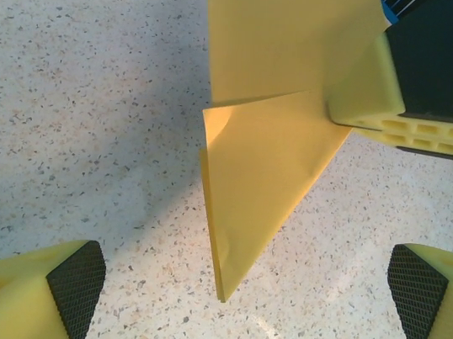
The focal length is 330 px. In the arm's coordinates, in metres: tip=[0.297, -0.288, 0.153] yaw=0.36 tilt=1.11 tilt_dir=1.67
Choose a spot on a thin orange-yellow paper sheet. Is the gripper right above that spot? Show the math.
Thin orange-yellow paper sheet: at (295, 16)
Going straight down, the gripper lands at: (138, 304)
Offset right in the image ≈ 0.032 m
Offset up in the image ≈ 0.134 m
Image right, in the arm's axes = (cos(yaw), sin(yaw)) = (cos(0.36), sin(0.36)) = (0.936, 0.352)
Image up, in the arm's axes = (-sin(yaw), cos(yaw)) = (-0.352, 0.936)
Move = offset right × image right + offset up × image up = 0.032 × (0.936, 0.352) + 0.134 × (-0.352, 0.936) = (-0.017, 0.137) m
Goal = tip + move = (0.297, -0.288) + (-0.017, 0.137) = (0.280, -0.151) m
Length of the move = √((-0.017)² + 0.137²) = 0.138 m
Lined up (within 0.02 m)? 0.138 ≥ 0.02, so no
